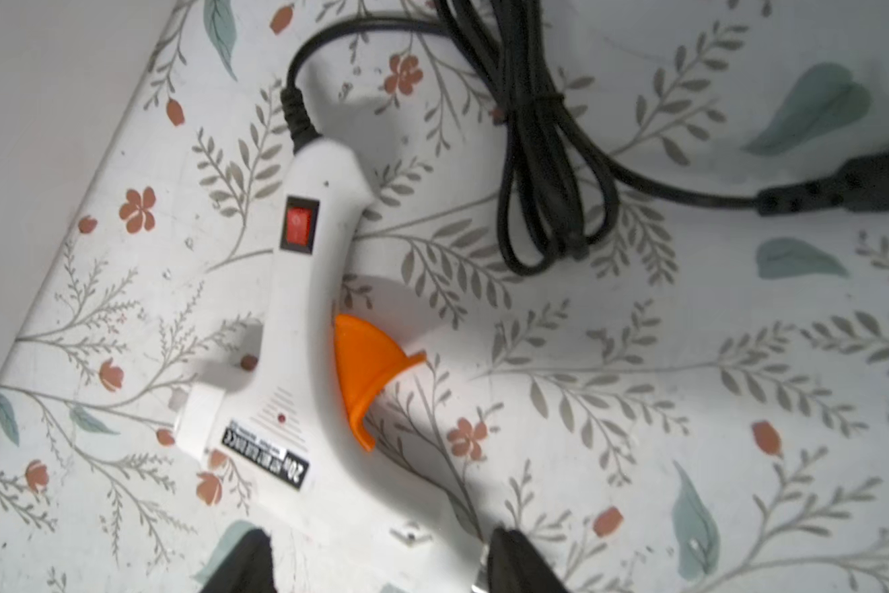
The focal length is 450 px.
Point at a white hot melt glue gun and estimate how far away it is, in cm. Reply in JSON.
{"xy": [279, 414], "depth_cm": 13.9}
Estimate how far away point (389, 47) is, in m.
0.15
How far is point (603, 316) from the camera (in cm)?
13.8
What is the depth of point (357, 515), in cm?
13.3
